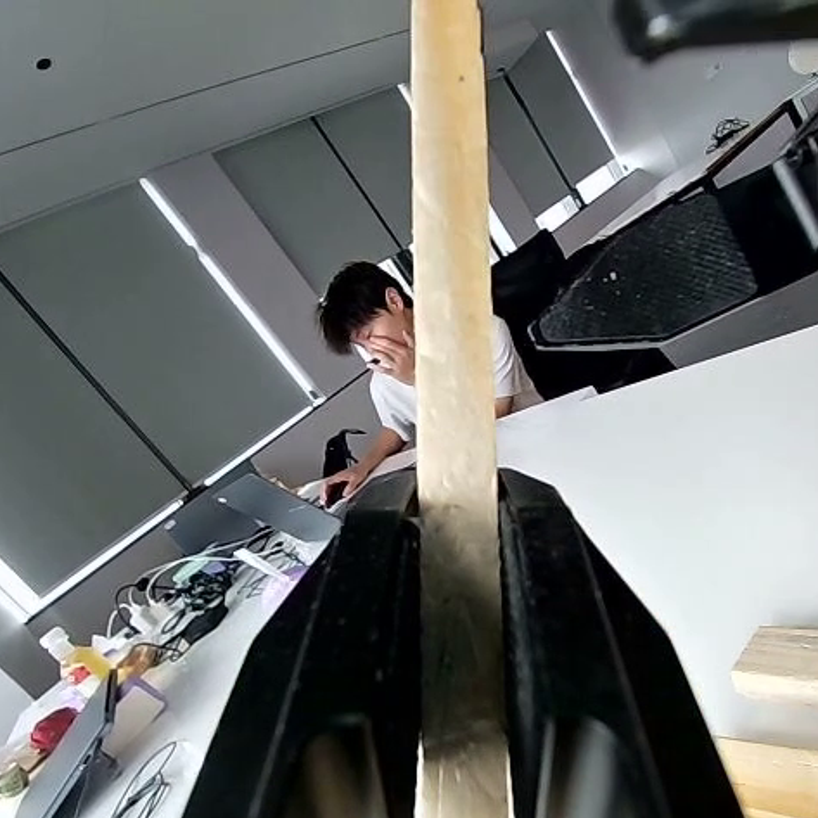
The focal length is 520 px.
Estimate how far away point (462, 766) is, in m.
0.07
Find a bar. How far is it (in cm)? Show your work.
Pixel: (452, 312)
Opposite edges: (419, 415), (495, 414)
Size in the image = sqrt((495 - 419)^2 + (415 - 414)^2) = 76 px
Actual size: about 1.2 cm
Distance from the camera = focal length * actual size / size in the image = 520 * 1.2 / 76 = 8.2 cm
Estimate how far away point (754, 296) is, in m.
0.12
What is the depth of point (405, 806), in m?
0.06
